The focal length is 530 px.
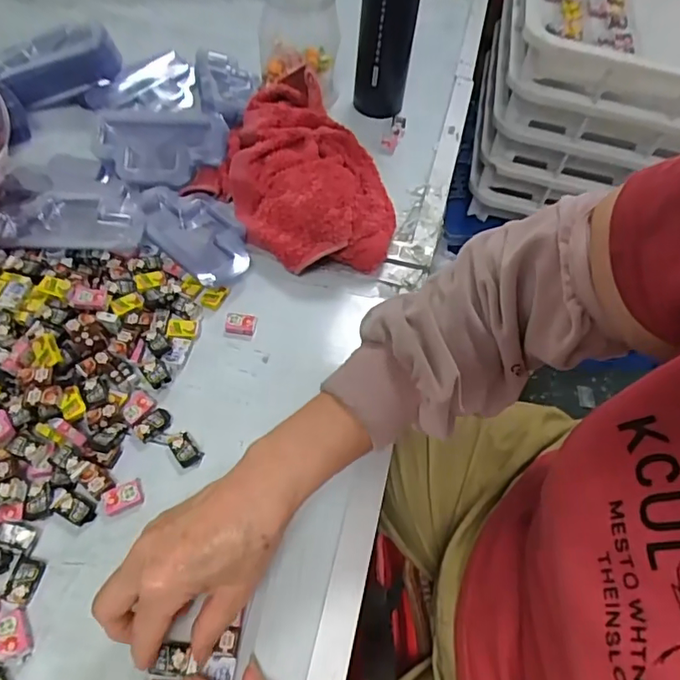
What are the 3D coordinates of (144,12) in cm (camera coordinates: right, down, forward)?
(-28.7, -47.9, 78.3)

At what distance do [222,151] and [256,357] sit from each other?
23.7 cm

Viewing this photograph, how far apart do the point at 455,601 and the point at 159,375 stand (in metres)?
0.288

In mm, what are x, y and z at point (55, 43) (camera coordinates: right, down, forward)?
(-323, -337, 606)

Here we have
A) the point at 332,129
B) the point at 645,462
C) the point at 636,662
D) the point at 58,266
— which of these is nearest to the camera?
the point at 636,662

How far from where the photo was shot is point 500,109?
2.455 ft

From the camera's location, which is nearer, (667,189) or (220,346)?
(667,189)

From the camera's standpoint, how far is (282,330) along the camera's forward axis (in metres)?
0.482

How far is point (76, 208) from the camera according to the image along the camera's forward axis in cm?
52.9

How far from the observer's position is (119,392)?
43.1 centimetres

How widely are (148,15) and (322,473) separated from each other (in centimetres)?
77.4

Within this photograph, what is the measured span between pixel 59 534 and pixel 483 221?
0.763 meters

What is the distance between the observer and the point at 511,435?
0.503 meters

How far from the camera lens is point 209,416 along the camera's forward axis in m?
0.436

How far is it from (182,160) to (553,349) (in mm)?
422

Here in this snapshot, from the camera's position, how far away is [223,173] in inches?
21.92

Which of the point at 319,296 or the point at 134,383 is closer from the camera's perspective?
the point at 134,383

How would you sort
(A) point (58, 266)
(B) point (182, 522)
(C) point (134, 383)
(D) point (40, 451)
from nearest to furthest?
(B) point (182, 522), (D) point (40, 451), (C) point (134, 383), (A) point (58, 266)

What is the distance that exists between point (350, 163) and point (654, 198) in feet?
1.237

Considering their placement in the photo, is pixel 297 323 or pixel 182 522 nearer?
pixel 182 522

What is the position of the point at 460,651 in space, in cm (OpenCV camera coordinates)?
(8.3, 21.6, 36.9)

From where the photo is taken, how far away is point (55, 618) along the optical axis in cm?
34.8

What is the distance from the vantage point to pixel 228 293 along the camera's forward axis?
49.7cm
